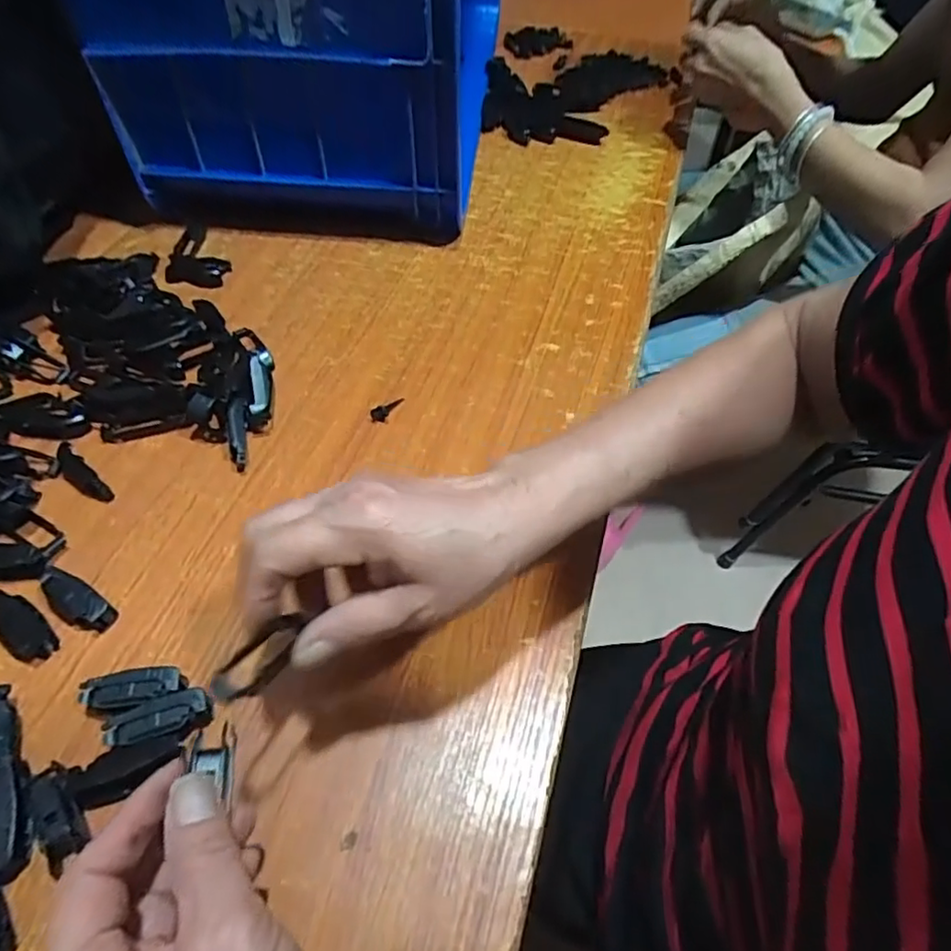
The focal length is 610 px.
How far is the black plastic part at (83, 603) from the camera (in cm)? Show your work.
Opposite edges: (42, 575), (111, 627)
Actual size ≈ 4.9 cm
Size in pixels = √((111 − 42)² + (627 − 575)²) = 86 px
Depth = focal length × actual size ÷ size in pixels = 610 × 4.9 ÷ 86 = 34.8 cm
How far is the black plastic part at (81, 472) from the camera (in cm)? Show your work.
Opposite edges: (58, 447), (110, 502)
Actual size ≈ 5.1 cm
Size in pixels = √((110 − 58)² + (502 − 447)²) = 76 px
Depth = focal length × actual size ÷ size in pixels = 610 × 5.1 ÷ 76 = 40.9 cm
